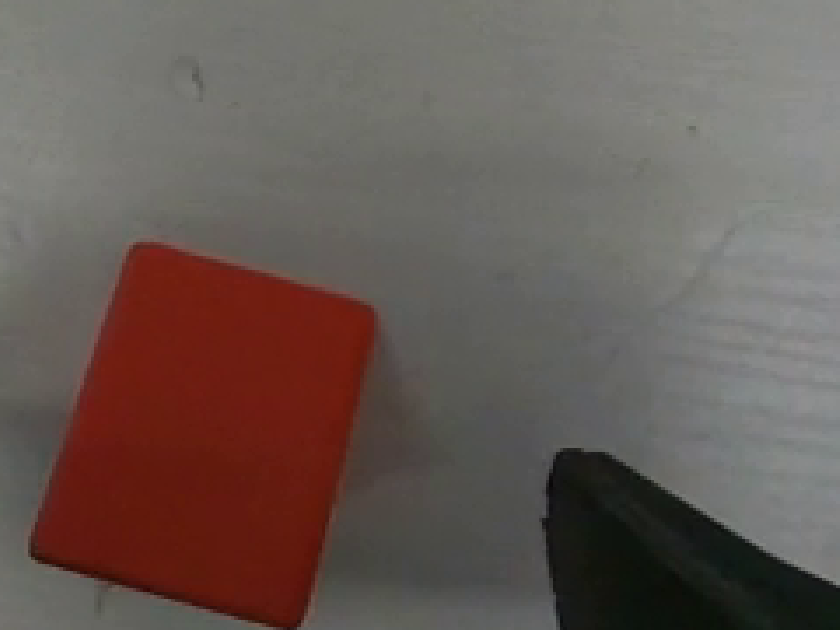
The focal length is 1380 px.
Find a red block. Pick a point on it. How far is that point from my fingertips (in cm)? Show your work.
Where the fingertips would meet: pixel (221, 457), depth: about 14.9 cm
Red block: pixel (208, 435), depth: about 14.7 cm
Forward = object depth - fingertip depth = 14.7 - 14.9 = -0.2 cm
Right of the fingertips: about -0.1 cm
Down from the fingertips: about -0.3 cm
Distance = sqrt(forward^2 + right^2 + down^2) = sqrt((-0.2)^2 + (-0.1)^2 + (-0.3)^2) = 0.4 cm
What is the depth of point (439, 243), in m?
0.148
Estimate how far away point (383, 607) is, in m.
0.162
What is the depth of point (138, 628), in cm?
16.7
